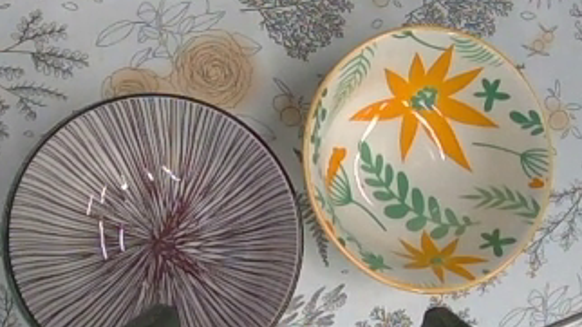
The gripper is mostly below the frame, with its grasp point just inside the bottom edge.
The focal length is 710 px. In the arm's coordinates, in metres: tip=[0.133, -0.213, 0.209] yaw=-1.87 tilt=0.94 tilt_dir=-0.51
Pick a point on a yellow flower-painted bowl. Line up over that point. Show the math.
Yellow flower-painted bowl: at (429, 152)
Spot straight below the gripper: (200, 289)
Error right in the image ≈ 0.120 m
Error up in the image ≈ 0.068 m
Image right, in the arm's axes = (cos(yaw), sin(yaw)) = (cos(-1.87), sin(-1.87)) = (-0.295, -0.956)
Image up, in the arm's axes = (-sin(yaw), cos(yaw)) = (0.956, -0.295)
Move = error right × image right + error up × image up = 0.120 × (-0.295, -0.956) + 0.068 × (0.956, -0.295) = (0.030, -0.135) m
New position = tip + move = (0.133, -0.213) + (0.030, -0.135) = (0.163, -0.348) m
Distance to move = √(0.030² + (-0.135)²) = 0.138 m
Lined up already (within 0.02 m)? 0.138 ≥ 0.02, so no
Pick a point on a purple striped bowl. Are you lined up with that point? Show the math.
Purple striped bowl: at (152, 199)
Spot straight below the gripper: (200, 289)
Error right in the image ≈ -0.021 m
Error up in the image ≈ 0.041 m
Image right, in the arm's axes = (cos(yaw), sin(yaw)) = (cos(-1.87), sin(-1.87)) = (-0.295, -0.956)
Image up, in the arm's axes = (-sin(yaw), cos(yaw)) = (0.956, -0.295)
Move = error right × image right + error up × image up = -0.021 × (-0.295, -0.956) + 0.041 × (0.956, -0.295) = (0.045, 0.008) m
New position = tip + move = (0.133, -0.213) + (0.045, 0.008) = (0.178, -0.205) m
Distance to move = √(0.045² + 0.008²) = 0.046 m
Lined up (within 0.02 m)? 0.046 ≥ 0.02, so no
